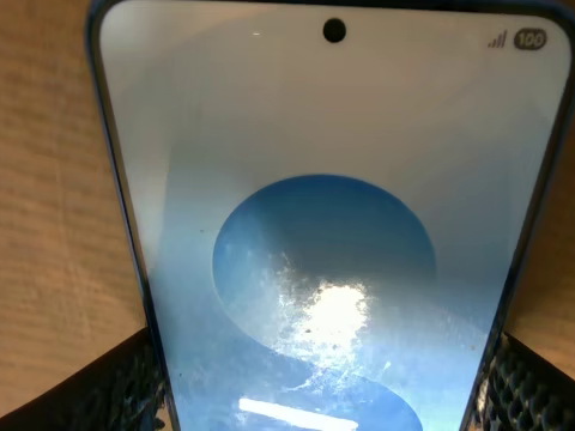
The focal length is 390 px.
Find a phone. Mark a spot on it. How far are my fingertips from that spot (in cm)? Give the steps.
Where the fingertips would meet: pixel (324, 353), depth ≈ 9.5 cm
Phone: pixel (337, 129), depth ≈ 6.3 cm
Forward = object depth - fingertip depth = 6.3 - 9.5 = -3.2 cm
Right of the fingertips ≈ 0.2 cm
Down from the fingertips ≈ -4.8 cm
Straight-line distance = sqrt(forward^2 + right^2 + down^2) = sqrt((-3.2)^2 + 0.2^2 + (-4.8)^2) = 5.8 cm
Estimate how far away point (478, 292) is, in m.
0.08
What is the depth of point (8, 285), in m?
0.09
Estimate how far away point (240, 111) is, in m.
0.06
